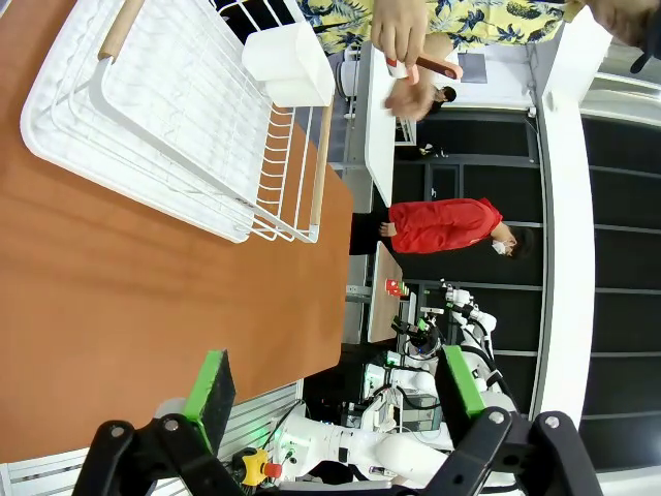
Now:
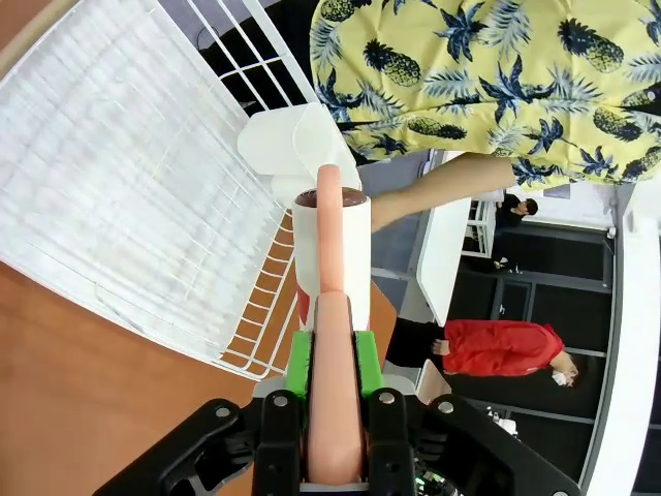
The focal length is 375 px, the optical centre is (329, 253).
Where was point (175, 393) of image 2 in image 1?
[220, 274]
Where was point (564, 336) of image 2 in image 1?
[500, 209]
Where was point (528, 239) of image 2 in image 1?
[449, 124]
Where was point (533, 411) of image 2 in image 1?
[481, 284]
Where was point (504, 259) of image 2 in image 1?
[429, 146]
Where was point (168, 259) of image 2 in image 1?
[202, 159]
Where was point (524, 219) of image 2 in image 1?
[443, 106]
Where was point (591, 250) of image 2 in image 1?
[513, 129]
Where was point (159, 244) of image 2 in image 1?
[194, 147]
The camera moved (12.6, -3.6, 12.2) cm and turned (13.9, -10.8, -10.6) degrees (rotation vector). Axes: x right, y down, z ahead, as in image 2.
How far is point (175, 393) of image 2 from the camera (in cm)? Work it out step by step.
Match in image 1: (220, 274)
Lens distortion: too large to triangulate
Depth ~ 44.1 cm
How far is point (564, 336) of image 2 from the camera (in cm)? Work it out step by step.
Match in image 1: (500, 209)
Lens distortion: too large to triangulate
Depth ~ 414.5 cm
